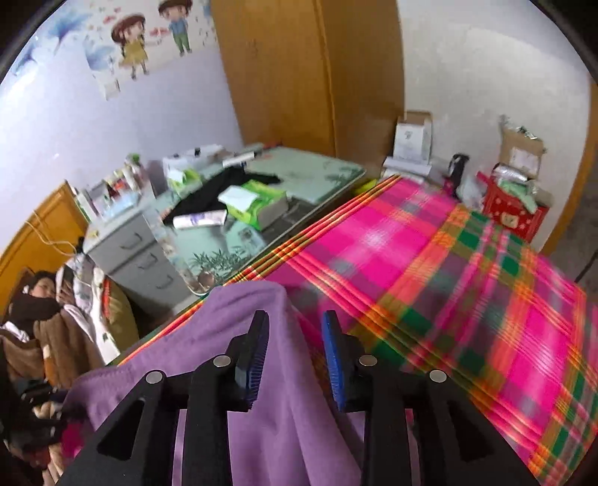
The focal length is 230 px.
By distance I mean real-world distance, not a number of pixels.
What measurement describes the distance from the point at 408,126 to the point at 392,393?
1.20 meters

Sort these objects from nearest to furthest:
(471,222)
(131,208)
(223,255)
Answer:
(471,222)
(223,255)
(131,208)

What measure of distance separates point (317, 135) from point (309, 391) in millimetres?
892

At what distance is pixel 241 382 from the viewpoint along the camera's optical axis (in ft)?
0.22

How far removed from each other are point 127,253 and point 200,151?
697 millimetres

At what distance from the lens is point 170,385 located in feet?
0.20

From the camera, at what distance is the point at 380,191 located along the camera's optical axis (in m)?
0.36

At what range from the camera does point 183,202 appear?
0.62 m

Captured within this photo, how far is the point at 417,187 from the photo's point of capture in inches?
14.09

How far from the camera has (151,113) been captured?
2.937 feet

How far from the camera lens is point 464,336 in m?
0.18

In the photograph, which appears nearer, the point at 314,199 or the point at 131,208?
the point at 314,199

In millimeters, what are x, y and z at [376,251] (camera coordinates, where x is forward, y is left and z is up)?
(275, -98, 7)

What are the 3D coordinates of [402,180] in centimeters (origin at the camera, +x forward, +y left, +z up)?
(38.2, -19.5, 14.3)

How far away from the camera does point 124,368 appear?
0.661 ft

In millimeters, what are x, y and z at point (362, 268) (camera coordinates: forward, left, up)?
(261, -75, -14)

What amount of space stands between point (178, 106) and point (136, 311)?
1153 millimetres

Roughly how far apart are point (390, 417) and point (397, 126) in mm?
1232

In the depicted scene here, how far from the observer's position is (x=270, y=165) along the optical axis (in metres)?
0.77

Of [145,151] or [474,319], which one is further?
[145,151]

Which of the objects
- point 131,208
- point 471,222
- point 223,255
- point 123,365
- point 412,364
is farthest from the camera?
point 131,208

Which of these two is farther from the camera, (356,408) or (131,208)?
(131,208)

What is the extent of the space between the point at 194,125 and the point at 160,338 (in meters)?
1.31
